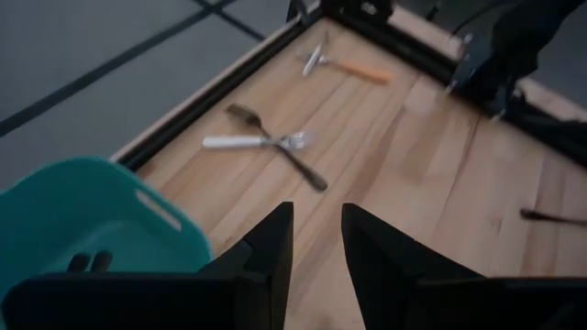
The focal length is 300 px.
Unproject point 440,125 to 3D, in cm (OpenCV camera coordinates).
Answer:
(27.1, -8.0, 55.1)

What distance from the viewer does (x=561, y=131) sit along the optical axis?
555 mm

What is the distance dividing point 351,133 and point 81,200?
383mm

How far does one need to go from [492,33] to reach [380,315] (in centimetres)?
63.7

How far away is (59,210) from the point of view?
0.956ft

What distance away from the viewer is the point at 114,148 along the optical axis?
4.245ft

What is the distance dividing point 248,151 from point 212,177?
66mm

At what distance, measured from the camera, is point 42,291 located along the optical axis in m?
0.034

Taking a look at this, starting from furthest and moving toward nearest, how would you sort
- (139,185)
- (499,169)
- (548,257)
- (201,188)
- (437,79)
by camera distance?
1. (437,79)
2. (499,169)
3. (548,257)
4. (201,188)
5. (139,185)

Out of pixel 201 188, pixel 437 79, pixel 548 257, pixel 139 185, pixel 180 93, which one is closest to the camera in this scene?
pixel 139 185

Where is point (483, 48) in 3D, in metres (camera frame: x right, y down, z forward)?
(0.368, -0.234, 0.574)

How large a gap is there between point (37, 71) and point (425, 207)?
71.62 inches

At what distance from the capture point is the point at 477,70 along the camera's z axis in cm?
56.4

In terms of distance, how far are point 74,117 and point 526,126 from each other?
164.5 cm

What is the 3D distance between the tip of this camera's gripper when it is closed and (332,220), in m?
0.311

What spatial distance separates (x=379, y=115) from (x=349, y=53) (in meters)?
0.162

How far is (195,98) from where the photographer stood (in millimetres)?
457

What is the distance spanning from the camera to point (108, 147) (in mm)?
1292

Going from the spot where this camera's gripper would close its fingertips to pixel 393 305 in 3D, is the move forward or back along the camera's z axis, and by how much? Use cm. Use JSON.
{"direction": "back", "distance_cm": 4.4}

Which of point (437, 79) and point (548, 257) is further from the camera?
point (437, 79)

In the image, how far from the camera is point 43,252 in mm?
303

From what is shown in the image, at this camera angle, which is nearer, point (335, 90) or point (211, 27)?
point (335, 90)

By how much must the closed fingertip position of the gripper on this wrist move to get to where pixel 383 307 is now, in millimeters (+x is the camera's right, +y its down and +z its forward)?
(11, 14, -39)

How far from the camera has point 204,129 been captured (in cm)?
44.7

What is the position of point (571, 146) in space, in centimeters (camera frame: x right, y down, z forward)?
(53.4, -4.2, 56.8)

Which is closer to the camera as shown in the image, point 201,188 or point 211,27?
point 201,188

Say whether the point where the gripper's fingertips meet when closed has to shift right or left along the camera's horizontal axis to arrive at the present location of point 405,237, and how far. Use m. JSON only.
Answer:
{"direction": "right", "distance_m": 0.019}
